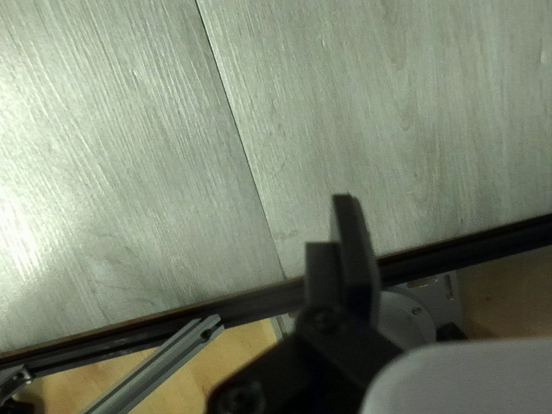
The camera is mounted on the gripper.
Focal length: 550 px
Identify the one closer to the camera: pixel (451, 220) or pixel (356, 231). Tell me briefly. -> Pixel (356, 231) is closer to the camera.
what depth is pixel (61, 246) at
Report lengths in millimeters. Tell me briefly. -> It's roughly 498 millimetres from the lens.
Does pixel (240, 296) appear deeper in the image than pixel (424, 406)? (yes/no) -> yes
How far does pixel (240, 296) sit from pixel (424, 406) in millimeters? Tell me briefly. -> Around 458 millimetres, point to point.
